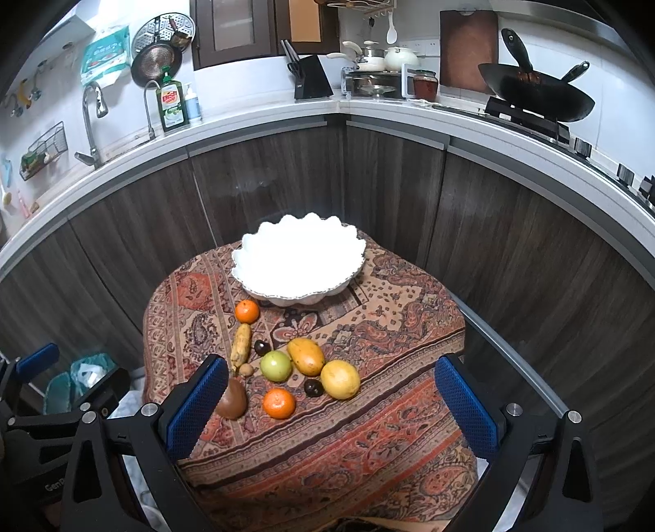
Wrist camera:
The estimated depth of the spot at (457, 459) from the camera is 9.5 inches.
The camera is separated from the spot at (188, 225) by 24.3 inches.
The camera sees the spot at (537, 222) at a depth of 11.8 inches.
